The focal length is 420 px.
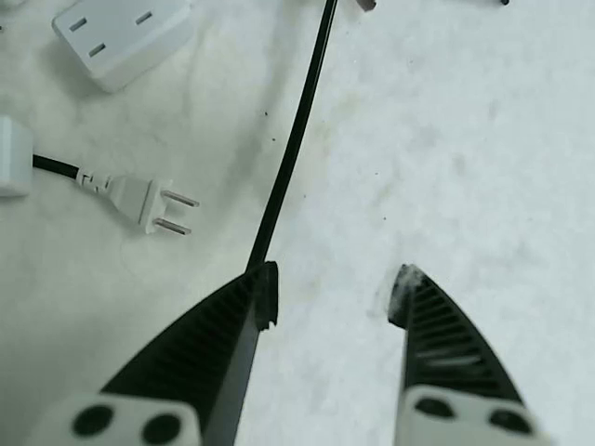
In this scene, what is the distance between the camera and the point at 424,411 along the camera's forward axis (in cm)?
7.4

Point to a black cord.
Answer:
(293, 149)

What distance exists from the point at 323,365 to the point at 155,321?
7.7 cm

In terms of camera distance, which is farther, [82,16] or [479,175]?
[479,175]

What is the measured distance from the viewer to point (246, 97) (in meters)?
0.189

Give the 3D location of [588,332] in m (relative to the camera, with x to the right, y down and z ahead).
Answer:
(0.135, 0.053, 0.192)

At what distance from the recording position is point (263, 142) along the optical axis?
18.9 centimetres

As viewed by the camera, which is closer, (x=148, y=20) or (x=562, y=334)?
(x=148, y=20)

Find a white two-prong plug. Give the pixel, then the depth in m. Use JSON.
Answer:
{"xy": [149, 205], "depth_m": 0.187}

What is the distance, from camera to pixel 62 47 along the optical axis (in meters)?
0.187

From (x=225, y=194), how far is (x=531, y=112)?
0.143 meters

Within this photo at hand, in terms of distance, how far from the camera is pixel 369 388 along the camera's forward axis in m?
0.190

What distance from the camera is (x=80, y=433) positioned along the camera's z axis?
6.9 cm

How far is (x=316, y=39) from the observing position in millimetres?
189

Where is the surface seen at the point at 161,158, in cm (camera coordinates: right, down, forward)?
(-5.8, -2.6, 18.8)

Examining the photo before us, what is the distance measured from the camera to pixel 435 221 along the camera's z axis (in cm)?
19.1

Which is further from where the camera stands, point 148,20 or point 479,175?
point 479,175

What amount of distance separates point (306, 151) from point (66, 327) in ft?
0.429

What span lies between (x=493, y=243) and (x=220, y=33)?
154 mm
